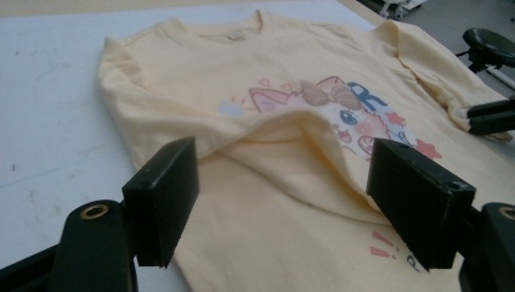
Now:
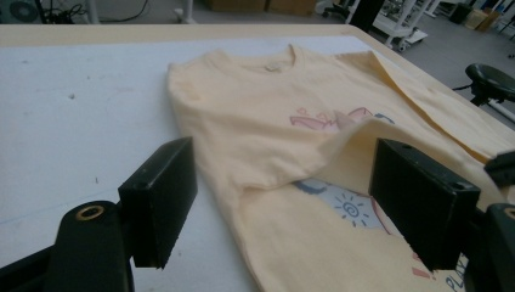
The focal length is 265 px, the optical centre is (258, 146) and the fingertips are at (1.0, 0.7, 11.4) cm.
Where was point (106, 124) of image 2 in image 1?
[33, 105]
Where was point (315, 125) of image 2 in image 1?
[278, 97]
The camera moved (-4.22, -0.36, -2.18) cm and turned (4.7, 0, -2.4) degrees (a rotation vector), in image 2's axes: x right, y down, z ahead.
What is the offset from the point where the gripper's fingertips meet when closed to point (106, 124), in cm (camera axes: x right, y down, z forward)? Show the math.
In image 1: (33, 105)
Lens distortion: small
With the camera's turn undone = (33, 105) rotated by (-4.7, 0, 2.4) degrees = (37, 118)
Shift in x = 37 − 106 = -69 px
Pixels from centre = 37 − 258 = -221 px
Depth = (focal length × move right − pixels from centre × move ahead) ÷ shift = (265 × (-4.22) − (-221) × (-2.18)) ÷ (-69) = (-1118.3 − 481.78) ÷ (-69) = -1600.08 ÷ (-69) = 23.2 cm
Right of the camera = (x − centre x) × depth ÷ focal length = (106 − 258) × 23.2 ÷ 265 = -13.3 cm
Down from the camera = (y − centre y) × depth ÷ focal length = (124 − 146) × 23.2 ÷ 265 = -1.9 cm
Offset = (right, down, depth) − fingertips = (-13.3, -1.9, 23.2) − (1.0, 0.7, 11.4) = (-14.3, -2.6, 11.8) cm
Would the fingertips close on that exact spot? no
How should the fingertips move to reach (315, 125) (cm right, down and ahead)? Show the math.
In image 1: (278, 97)
Lens distortion: small
With the camera's turn undone = (278, 97) rotated by (-4.7, 0, 2.4) degrees = (279, 120)
Shift in x = 279 − 315 = -36 px
Pixels from centre = 279 − 258 = 21 px
Depth = (focal length × move right − pixels from centre × move ahead) ÷ shift = (265 × (-4.22) − 21 × (-2.18)) ÷ (-36) = (-1118.3 − (-45.78)) ÷ (-36) = -1072.52 ÷ (-36) = 29.8 cm
Right of the camera = (x − centre x) × depth ÷ focal length = (315 − 258) × 29.8 ÷ 265 = 6.4 cm
Down from the camera = (y − centre y) × depth ÷ focal length = (125 − 146) × 29.8 ÷ 265 = -2.4 cm
Offset = (right, down, depth) − fingertips = (6.4, -2.4, 29.8) − (1.0, 0.7, 11.4) = (5.4, -3.1, 18.4) cm
Would the fingertips close on that exact spot? no
